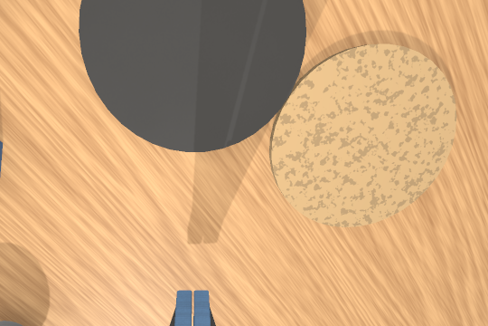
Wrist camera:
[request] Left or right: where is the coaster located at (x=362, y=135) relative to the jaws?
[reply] Right
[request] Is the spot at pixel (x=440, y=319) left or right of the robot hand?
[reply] Right
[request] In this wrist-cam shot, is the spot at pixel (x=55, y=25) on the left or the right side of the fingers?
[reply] Left
